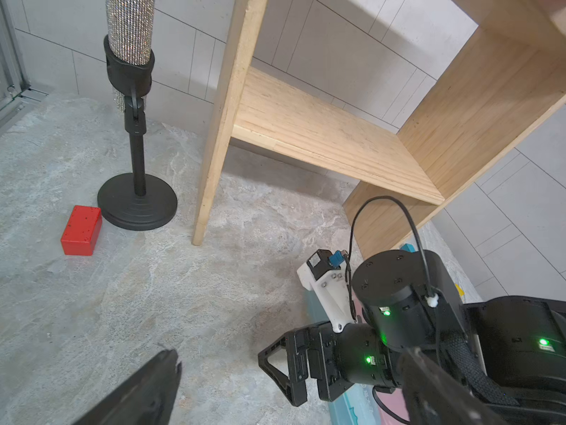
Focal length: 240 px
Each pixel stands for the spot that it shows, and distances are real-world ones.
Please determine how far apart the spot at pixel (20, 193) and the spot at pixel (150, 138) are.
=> Somewhere around 22.0 centimeters.
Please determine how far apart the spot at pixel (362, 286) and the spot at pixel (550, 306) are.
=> Somewhere around 13.3 centimeters.
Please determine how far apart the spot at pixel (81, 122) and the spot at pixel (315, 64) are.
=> Somewhere around 47.5 centimeters.
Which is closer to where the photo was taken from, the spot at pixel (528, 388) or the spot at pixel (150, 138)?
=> The spot at pixel (528, 388), it seems.
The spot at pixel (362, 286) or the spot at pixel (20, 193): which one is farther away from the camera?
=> The spot at pixel (20, 193).
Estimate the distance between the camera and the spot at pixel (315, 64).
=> The spot at pixel (315, 64) sits about 54.7 centimeters away.
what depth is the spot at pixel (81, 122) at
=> 45.3 centimeters, roughly.
